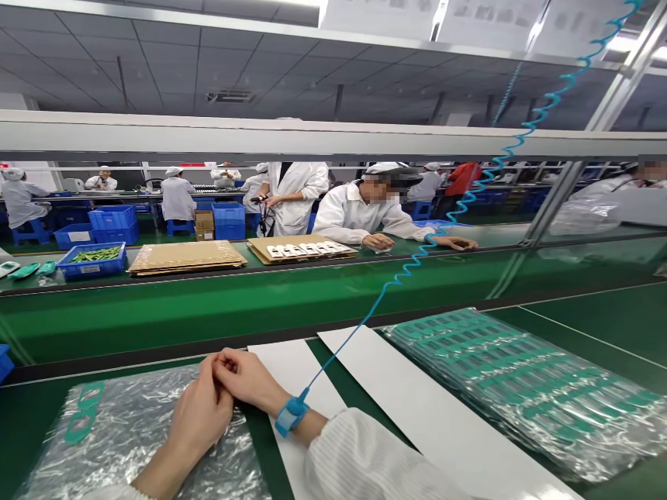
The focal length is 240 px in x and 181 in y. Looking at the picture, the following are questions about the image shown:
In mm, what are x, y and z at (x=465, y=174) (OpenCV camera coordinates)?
(2346, -1950, 5745)

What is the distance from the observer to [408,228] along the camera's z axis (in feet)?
4.692

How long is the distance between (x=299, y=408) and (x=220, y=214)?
298.4 cm

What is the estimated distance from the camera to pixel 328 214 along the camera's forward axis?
1.318 m

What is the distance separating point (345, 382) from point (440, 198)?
23.072ft

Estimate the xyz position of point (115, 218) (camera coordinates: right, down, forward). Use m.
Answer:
(-2.669, -0.535, 2.340)

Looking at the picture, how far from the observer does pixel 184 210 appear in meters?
2.867

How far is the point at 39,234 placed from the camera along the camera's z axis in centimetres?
236.9

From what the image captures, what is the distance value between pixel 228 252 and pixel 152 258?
0.931 ft

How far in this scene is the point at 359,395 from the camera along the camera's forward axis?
409mm

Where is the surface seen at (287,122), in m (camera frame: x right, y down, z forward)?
(-0.061, -0.238, 0.332)

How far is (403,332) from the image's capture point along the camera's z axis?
0.549m

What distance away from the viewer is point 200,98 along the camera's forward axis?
3.502 metres

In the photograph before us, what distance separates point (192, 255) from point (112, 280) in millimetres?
291

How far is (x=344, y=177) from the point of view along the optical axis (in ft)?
16.082

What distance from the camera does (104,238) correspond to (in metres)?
2.407
